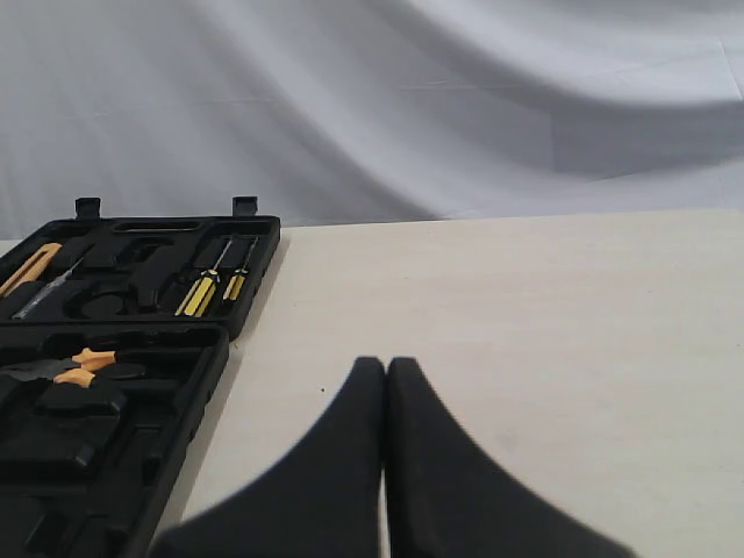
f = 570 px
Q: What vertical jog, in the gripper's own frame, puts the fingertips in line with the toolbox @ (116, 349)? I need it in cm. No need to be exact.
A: Down 16 cm.
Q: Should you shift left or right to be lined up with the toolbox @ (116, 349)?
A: Left.
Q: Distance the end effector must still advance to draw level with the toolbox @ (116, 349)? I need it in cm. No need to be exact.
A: 31 cm.
